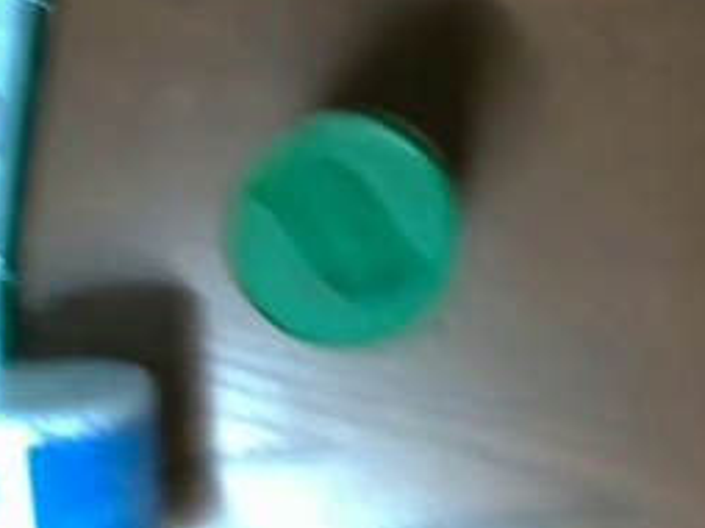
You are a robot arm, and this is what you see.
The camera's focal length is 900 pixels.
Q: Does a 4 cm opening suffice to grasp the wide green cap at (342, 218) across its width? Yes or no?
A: no
